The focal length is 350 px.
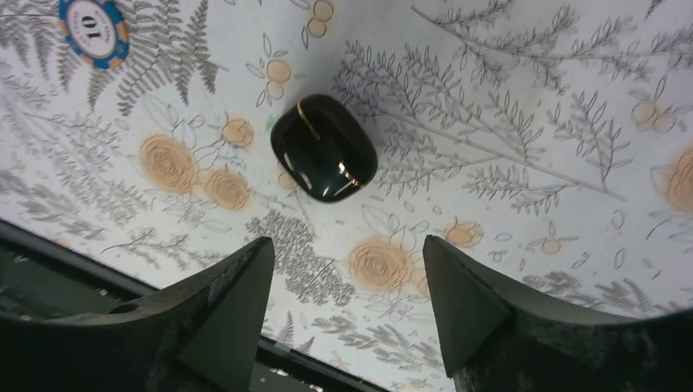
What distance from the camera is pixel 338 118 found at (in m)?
0.167

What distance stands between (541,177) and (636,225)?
0.055 m

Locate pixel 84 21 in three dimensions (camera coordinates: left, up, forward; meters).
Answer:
(0.142, 0.096, 0.187)

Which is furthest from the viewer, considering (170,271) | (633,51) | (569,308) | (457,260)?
(170,271)

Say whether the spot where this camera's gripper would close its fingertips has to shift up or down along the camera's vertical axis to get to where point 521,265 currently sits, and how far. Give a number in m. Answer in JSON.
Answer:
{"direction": "down", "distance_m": 0.019}

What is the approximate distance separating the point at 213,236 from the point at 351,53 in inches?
5.97

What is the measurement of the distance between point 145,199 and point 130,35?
0.104 meters

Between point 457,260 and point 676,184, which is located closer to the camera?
point 457,260

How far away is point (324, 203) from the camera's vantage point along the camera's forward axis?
0.190m

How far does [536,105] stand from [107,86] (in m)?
0.233

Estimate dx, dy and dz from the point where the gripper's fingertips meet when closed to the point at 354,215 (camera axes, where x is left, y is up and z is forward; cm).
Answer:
(-0.3, 0.9, 6.0)

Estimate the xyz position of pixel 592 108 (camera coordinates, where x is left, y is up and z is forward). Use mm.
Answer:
(-109, 41, 158)

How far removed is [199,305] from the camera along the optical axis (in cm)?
8.0

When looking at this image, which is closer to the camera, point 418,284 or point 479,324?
point 479,324

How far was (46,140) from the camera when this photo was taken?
0.763ft

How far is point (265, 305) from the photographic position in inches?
5.35

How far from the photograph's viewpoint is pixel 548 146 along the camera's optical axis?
169 millimetres

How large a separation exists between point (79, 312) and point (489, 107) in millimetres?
372

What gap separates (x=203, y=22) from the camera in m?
0.176

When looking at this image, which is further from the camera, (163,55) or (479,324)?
(163,55)

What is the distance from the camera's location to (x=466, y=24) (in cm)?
15.4

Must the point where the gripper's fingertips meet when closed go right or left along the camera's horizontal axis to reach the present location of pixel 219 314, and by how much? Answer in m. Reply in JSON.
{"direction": "left", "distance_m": 0.032}

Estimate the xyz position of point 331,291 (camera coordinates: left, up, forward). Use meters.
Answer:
(0.013, -0.062, 0.241)

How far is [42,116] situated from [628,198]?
343mm

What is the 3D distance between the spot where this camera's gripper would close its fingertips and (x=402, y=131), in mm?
68

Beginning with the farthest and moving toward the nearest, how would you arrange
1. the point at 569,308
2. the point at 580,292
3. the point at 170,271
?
1. the point at 170,271
2. the point at 580,292
3. the point at 569,308

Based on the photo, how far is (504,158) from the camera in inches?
6.94
